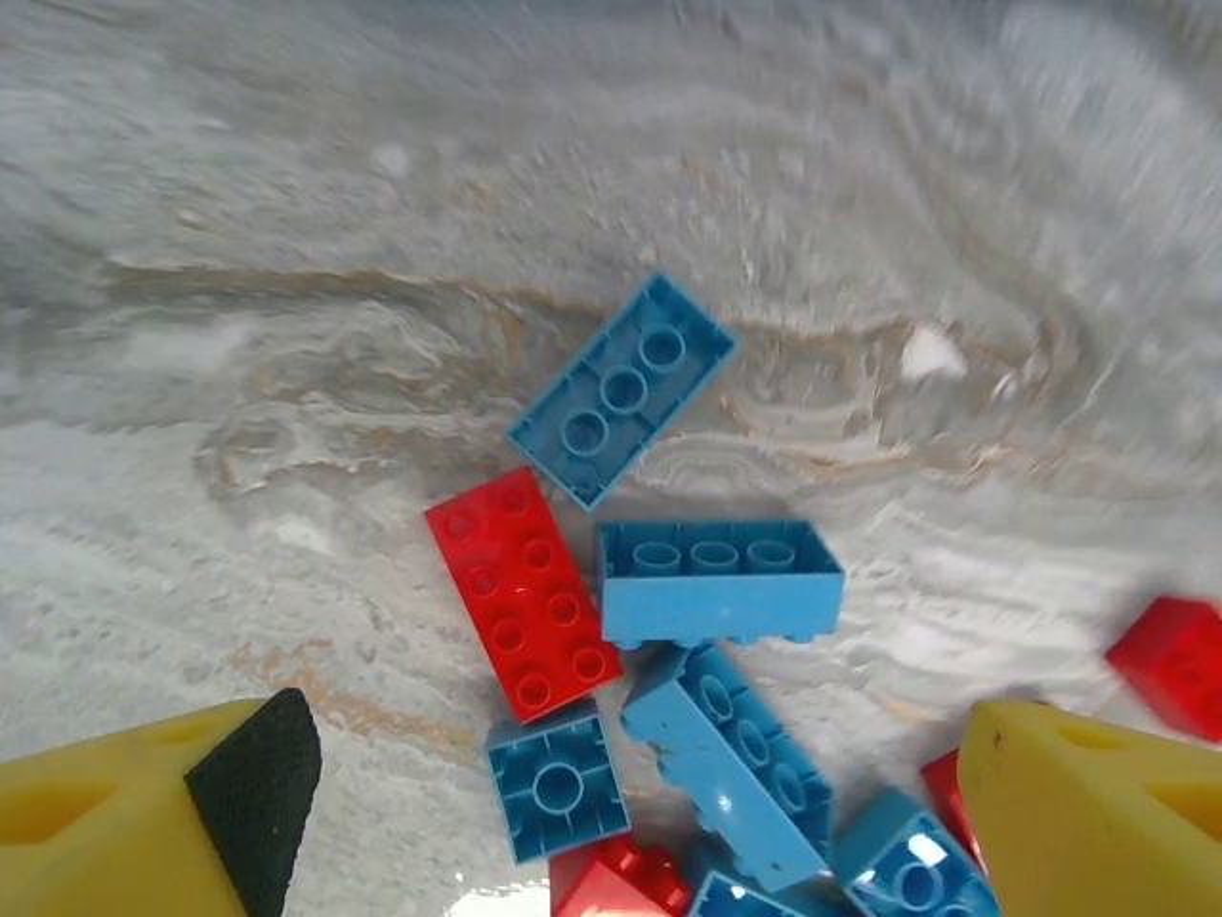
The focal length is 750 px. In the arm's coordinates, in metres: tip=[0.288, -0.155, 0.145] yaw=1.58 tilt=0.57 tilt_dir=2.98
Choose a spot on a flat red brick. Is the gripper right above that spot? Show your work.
Flat red brick: at (522, 589)
Spot straight below the gripper: (586, 636)
Error right in the image ≈ -0.018 m
Error up in the image ≈ 0.012 m
Image right, in the arm's axes = (cos(yaw), sin(yaw)) = (cos(1.58), sin(1.58)) = (-0.009, 1.000)
Image up, in the arm's axes = (-sin(yaw), cos(yaw)) = (-1.000, -0.009)
Move = error right × image right + error up × image up = -0.018 × (-0.009, 1.000) + 0.012 × (-1.000, -0.009) = (-0.012, -0.018) m
New position = tip + move = (0.288, -0.155) + (-0.012, -0.018) = (0.276, -0.173) m
Distance to move = √((-0.012)² + (-0.018)²) = 0.022 m
Lined up (within 0.02 m)? 0.022 ≥ 0.02, so no
